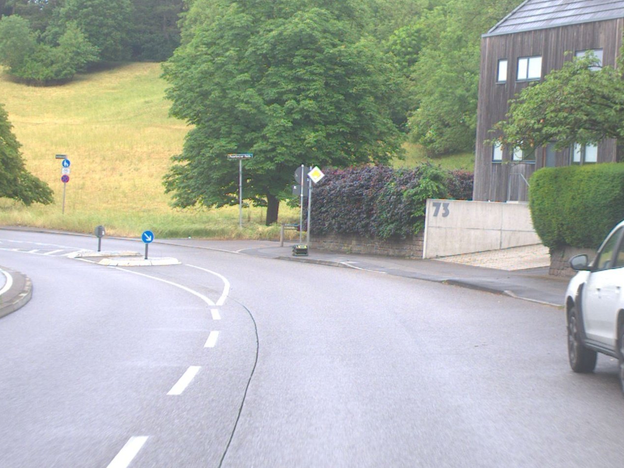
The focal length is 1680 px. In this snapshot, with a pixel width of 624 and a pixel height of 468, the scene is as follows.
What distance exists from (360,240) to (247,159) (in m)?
20.8

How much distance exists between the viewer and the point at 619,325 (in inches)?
607

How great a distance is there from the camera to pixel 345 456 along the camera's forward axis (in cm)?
1094

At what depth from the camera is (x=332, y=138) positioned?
77.6 metres

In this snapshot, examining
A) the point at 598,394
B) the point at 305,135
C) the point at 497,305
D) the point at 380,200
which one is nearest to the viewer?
the point at 598,394

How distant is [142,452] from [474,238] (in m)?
41.1

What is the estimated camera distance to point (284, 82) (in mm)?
78816

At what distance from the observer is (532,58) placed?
59170mm

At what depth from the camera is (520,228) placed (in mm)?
52064

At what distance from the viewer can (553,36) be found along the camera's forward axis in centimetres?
5757

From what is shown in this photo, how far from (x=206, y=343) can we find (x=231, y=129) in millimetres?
57283

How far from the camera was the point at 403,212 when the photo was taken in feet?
175

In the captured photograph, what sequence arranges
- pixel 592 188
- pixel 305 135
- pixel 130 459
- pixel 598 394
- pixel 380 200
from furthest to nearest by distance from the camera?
1. pixel 305 135
2. pixel 380 200
3. pixel 592 188
4. pixel 598 394
5. pixel 130 459

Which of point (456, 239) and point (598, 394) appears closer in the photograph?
point (598, 394)

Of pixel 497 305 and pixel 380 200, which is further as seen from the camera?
pixel 380 200

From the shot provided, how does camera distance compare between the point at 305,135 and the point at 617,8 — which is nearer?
the point at 617,8

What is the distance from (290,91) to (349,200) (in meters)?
20.3

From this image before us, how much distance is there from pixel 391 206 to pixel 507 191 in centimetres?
755

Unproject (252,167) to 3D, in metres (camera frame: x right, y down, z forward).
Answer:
(-2.75, -3.09, 77.96)

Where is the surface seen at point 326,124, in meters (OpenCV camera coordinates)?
(0.67, -5.03, 77.87)

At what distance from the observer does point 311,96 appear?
255 ft

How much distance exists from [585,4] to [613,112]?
64.7 ft

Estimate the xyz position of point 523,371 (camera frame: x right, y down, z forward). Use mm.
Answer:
(2177, 1401, 17251)
